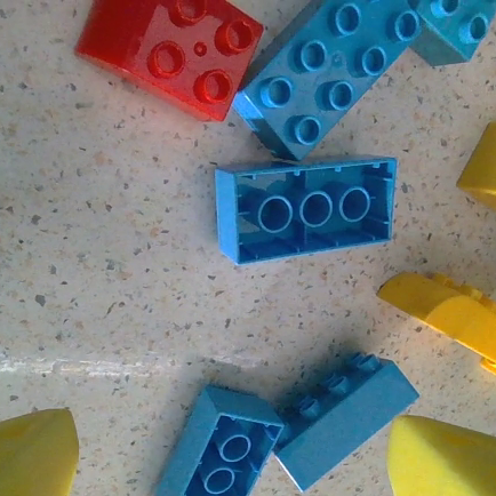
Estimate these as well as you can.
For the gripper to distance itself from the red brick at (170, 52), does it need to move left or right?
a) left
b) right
b) right
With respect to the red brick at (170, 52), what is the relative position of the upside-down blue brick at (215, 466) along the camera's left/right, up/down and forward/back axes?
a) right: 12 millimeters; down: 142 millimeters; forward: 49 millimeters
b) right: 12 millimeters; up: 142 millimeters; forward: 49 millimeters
a) right: 12 millimeters; down: 142 millimeters; forward: 49 millimeters
